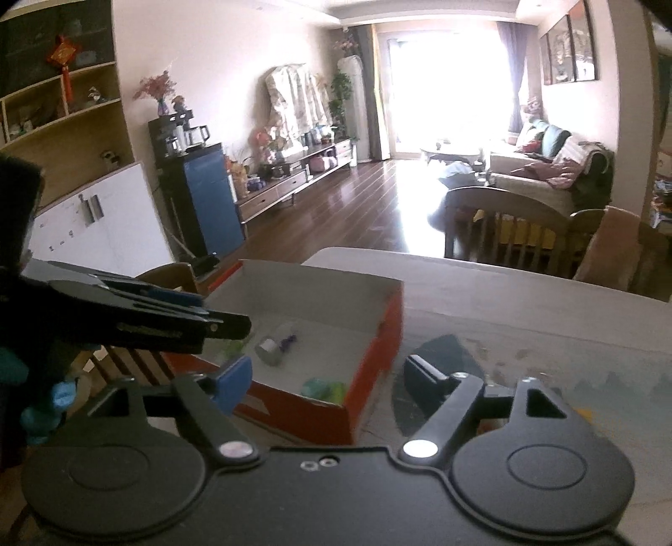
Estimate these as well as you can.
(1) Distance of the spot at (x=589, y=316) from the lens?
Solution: approximately 424 mm
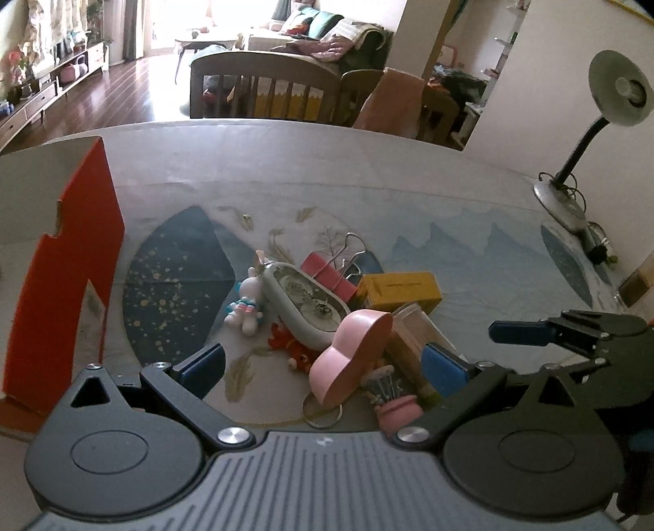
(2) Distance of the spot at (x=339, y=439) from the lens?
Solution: approximately 58 mm
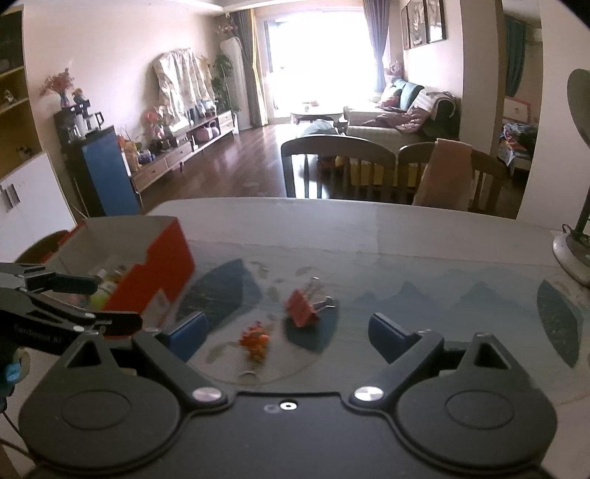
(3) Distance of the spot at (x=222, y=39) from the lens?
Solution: approximately 3614 mm
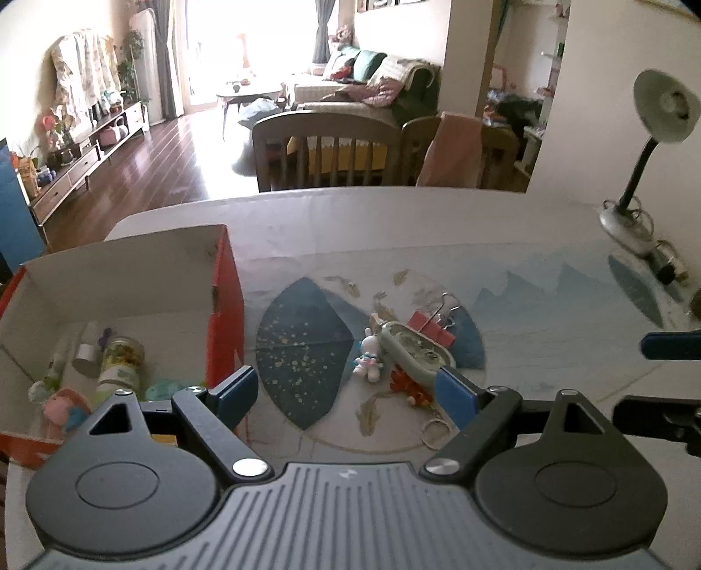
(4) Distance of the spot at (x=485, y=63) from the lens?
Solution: approximately 1613 mm
